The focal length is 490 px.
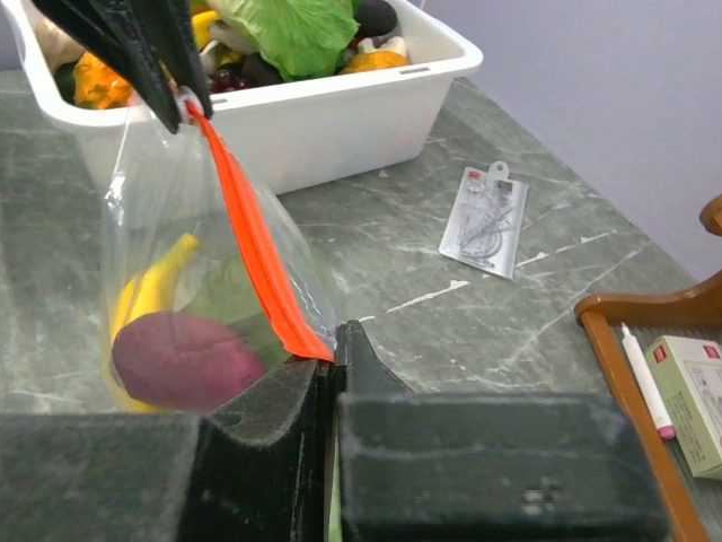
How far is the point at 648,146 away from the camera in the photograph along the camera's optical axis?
0.581 meters

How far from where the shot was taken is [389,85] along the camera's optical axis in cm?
45.2

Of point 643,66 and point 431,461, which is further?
point 643,66

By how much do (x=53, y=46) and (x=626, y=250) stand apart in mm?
665

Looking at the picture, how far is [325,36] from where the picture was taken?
0.468 meters

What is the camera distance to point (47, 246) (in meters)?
0.440

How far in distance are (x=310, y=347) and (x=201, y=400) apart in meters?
0.120

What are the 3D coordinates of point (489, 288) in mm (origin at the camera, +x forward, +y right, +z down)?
(501, 131, 18)

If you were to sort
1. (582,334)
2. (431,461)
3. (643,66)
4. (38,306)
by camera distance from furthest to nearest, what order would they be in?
(643,66), (582,334), (38,306), (431,461)

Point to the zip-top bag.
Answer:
(142,186)

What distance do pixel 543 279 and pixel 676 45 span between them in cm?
29.3

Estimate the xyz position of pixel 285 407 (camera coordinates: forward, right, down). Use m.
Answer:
(0.082, -0.013, 0.023)

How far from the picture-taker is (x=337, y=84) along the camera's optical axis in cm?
42.8

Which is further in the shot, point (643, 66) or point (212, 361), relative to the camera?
point (643, 66)

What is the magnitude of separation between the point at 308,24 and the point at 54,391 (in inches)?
15.11

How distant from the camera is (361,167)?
0.567 m

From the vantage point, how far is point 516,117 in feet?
2.450

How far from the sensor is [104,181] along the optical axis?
406 millimetres
